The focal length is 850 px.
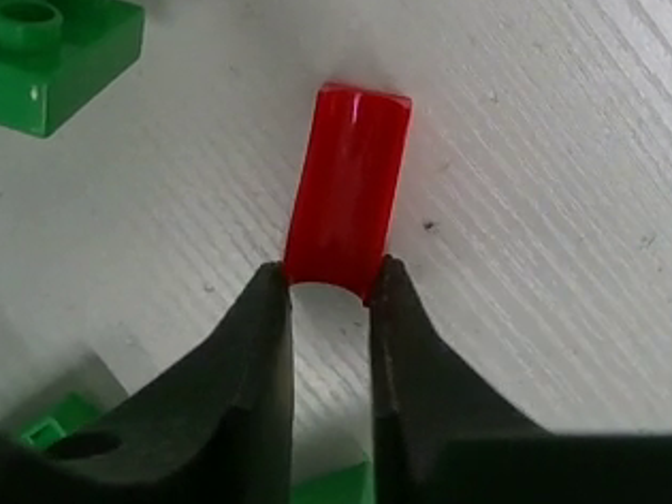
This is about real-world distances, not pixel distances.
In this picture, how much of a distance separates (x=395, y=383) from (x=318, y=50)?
71 millimetres

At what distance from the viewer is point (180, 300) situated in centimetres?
16.4

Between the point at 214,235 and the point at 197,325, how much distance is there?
19 mm

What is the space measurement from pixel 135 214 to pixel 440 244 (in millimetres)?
57

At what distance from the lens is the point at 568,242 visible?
0.148 metres

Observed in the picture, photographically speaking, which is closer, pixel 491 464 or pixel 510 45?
pixel 491 464

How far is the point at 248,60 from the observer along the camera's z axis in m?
0.145

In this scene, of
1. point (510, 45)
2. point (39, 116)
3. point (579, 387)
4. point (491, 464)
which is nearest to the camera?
point (491, 464)

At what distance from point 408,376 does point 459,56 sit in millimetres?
67

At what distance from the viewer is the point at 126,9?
5.04 inches

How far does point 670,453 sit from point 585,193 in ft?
0.382

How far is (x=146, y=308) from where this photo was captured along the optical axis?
0.543ft

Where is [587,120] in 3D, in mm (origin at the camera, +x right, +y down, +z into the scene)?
(43, -22, 140)

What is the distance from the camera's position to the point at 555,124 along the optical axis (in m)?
0.141

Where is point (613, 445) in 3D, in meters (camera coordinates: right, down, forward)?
(0.011, 0.008, 0.034)

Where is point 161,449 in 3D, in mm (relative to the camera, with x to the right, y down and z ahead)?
(-15, 17, 74)

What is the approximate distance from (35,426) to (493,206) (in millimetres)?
100

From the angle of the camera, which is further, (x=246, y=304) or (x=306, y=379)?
(x=306, y=379)

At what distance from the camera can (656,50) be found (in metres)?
0.134

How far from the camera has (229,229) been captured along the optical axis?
0.157 m

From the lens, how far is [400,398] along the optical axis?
88mm

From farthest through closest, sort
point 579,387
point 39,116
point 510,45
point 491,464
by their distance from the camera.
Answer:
point 579,387, point 510,45, point 39,116, point 491,464

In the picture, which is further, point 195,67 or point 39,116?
point 195,67
